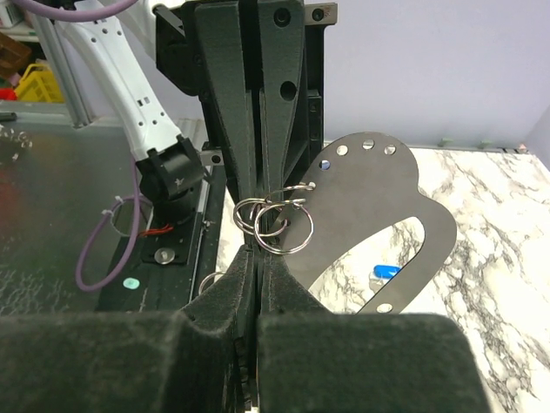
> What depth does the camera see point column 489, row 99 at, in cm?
75.3 cm
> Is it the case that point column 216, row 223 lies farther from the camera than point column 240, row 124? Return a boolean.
true
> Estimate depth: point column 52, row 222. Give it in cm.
55.8 cm
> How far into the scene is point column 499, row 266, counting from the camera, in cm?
55.6 cm
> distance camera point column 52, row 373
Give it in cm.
3.0 cm
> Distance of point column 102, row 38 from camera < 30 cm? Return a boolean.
false
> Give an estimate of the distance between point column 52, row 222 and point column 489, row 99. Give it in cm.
90.8 cm
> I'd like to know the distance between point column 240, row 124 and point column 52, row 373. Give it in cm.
14.3 cm
